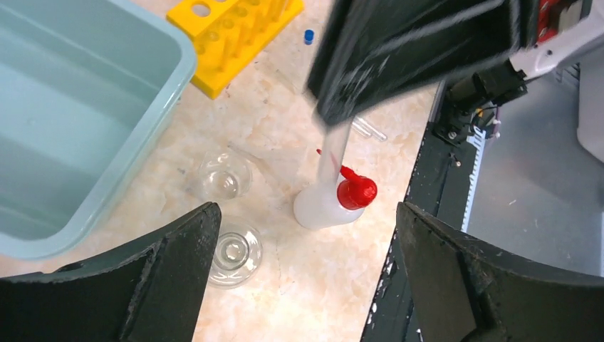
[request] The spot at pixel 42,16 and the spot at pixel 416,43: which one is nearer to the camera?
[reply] The spot at pixel 416,43
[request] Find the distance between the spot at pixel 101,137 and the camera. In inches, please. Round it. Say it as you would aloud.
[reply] Fourteen inches
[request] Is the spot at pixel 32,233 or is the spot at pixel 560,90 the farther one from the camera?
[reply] The spot at pixel 560,90
